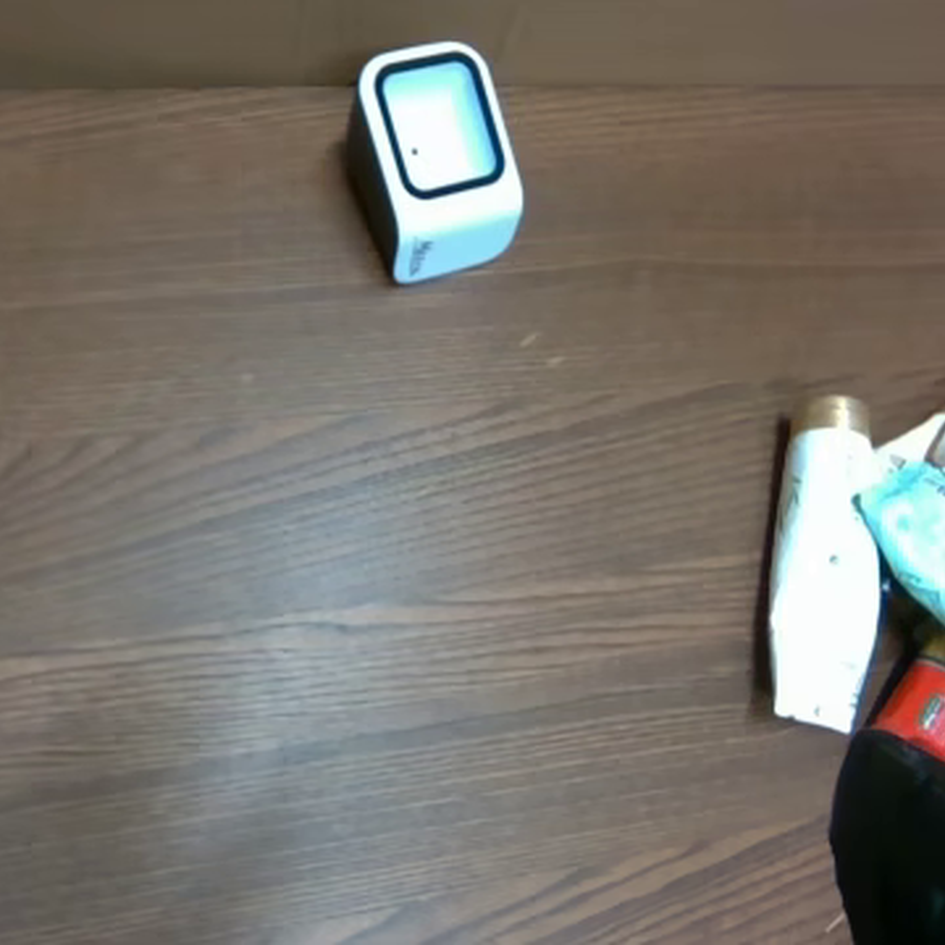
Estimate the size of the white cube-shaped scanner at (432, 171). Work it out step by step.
Physical size ≈ 13.9 cm
Edge pixels: (399, 52), (460, 269)
Size in pixels = sqrt((460 - 399)^2 + (269 - 52)^2) = 225 px
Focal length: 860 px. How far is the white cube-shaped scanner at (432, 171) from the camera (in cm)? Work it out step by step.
Depth = focal length * physical size / size in pixels = 860 * 13.9 / 225 = 53.1 cm
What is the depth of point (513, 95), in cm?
64.6
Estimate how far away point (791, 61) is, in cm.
67.2
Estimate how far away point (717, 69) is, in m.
0.67
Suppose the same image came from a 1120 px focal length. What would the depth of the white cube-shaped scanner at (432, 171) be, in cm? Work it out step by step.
Depth = focal length * physical size / size in pixels = 1120 * 13.9 / 225 = 69.2 cm
